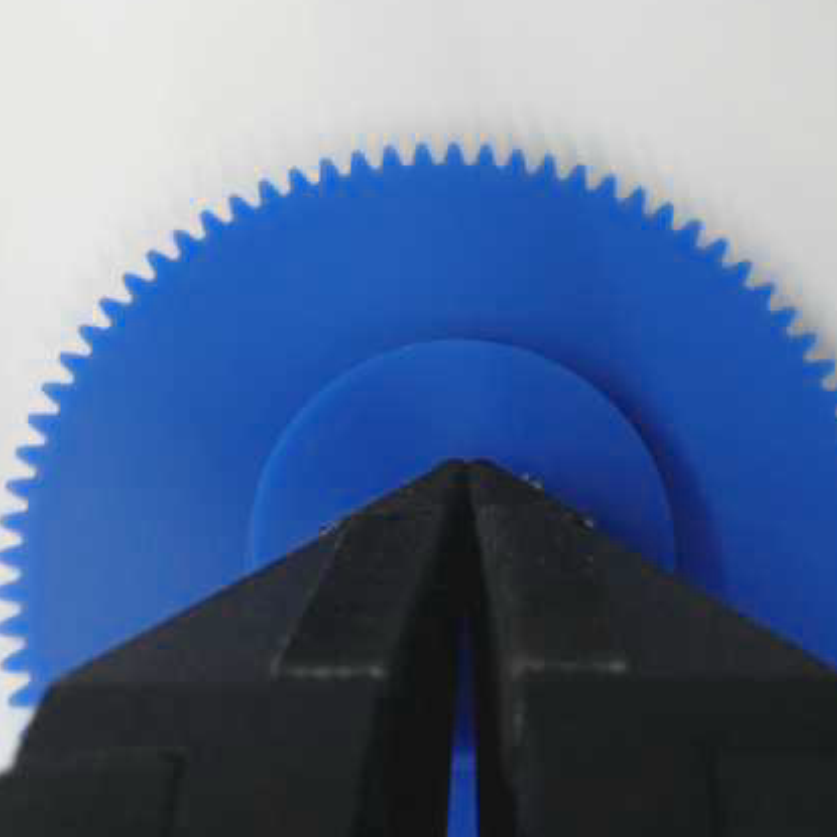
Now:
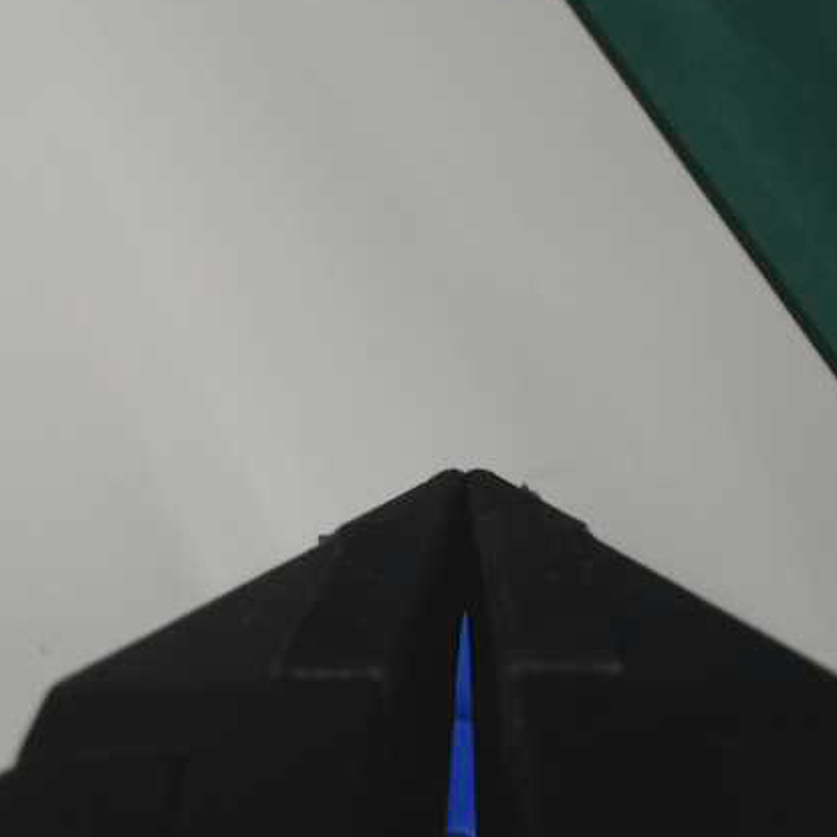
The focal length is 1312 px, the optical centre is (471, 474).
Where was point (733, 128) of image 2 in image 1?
out of view
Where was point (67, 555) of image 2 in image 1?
out of view
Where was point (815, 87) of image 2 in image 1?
out of view
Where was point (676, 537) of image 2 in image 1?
out of view
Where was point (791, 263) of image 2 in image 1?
out of view
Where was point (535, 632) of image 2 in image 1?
on the gripper
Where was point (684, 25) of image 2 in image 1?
out of view
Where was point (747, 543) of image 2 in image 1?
out of view
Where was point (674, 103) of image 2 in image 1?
out of view
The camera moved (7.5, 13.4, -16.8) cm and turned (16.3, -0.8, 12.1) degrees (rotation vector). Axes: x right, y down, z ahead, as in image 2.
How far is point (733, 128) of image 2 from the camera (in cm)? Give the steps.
In image 1: out of view, so can't triangulate
Depth ≈ 37.9 cm
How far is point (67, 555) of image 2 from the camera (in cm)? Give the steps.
In image 1: out of view, so can't triangulate
Depth ≈ 32.1 cm
